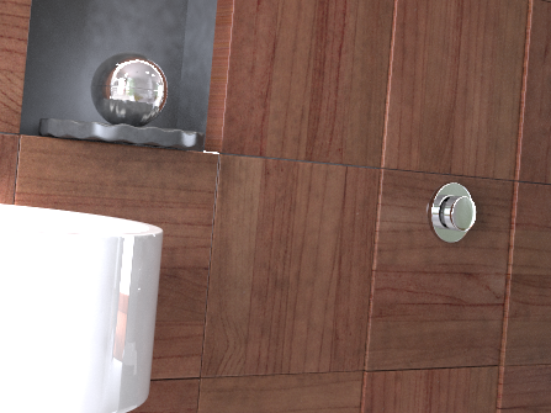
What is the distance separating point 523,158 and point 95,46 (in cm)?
81

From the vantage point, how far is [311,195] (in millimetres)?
1666

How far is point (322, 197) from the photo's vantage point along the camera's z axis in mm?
1681

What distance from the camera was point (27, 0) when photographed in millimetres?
1336

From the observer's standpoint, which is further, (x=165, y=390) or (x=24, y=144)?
(x=165, y=390)

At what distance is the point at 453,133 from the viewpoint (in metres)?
1.85

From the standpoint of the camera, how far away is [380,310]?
177 cm

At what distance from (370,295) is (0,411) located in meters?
0.93

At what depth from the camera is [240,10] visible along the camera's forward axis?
61.1 inches

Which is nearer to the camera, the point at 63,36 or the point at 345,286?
the point at 63,36

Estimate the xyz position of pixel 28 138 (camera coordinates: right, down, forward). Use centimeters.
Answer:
(-31, -8, 136)

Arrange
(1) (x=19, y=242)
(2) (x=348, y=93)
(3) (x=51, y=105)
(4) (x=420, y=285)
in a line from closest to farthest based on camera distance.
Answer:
1. (1) (x=19, y=242)
2. (3) (x=51, y=105)
3. (2) (x=348, y=93)
4. (4) (x=420, y=285)

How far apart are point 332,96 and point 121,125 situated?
443 mm

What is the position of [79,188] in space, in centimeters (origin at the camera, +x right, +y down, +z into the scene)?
(-25, -2, 141)

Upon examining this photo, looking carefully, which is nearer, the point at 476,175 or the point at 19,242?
the point at 19,242

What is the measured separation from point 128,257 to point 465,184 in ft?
3.23

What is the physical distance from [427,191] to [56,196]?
678mm

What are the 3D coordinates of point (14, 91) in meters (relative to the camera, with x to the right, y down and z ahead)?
(-0.33, -0.14, 1.34)

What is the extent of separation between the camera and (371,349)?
1766 mm

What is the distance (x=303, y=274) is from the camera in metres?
1.67

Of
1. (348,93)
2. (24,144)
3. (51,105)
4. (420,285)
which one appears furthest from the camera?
(420,285)

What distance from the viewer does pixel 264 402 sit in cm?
164

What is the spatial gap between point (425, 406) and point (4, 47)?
0.94 m
